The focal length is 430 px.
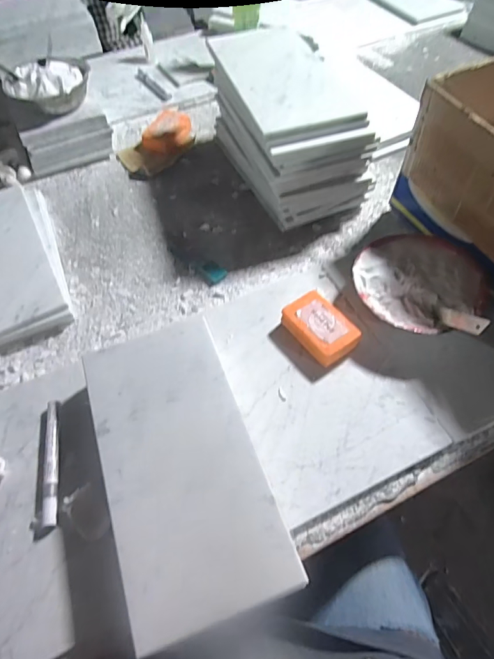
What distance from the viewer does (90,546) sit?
439 mm

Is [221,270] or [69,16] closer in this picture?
[221,270]

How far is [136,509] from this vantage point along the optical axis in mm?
408

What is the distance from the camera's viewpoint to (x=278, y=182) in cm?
62.5

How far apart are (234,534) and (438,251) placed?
0.447 m

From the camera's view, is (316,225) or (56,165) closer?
(316,225)

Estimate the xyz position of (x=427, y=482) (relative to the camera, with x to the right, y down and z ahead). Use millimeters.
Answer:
(206, 175, 490)

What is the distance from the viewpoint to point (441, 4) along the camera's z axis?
3.894ft

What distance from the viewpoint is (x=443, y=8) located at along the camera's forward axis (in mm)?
1176

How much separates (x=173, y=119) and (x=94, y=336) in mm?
498

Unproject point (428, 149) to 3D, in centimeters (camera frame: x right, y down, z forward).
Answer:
(24.9, -24.8, 58.9)

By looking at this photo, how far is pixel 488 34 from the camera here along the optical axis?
104.9cm

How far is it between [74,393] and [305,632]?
381mm

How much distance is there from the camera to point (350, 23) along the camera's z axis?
45.30 inches

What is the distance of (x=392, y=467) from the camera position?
47.6 cm

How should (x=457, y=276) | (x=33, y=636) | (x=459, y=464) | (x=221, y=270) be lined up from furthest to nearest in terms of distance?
(x=221, y=270), (x=457, y=276), (x=459, y=464), (x=33, y=636)

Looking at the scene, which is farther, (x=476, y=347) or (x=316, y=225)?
(x=316, y=225)

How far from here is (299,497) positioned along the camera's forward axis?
0.463 meters

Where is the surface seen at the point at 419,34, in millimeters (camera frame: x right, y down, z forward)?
(450, -768, 1119)

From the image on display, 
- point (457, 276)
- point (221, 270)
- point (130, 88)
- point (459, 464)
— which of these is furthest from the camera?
point (130, 88)

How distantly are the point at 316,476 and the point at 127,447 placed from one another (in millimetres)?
207

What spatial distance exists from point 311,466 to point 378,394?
123 mm

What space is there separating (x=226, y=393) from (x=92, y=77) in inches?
36.38
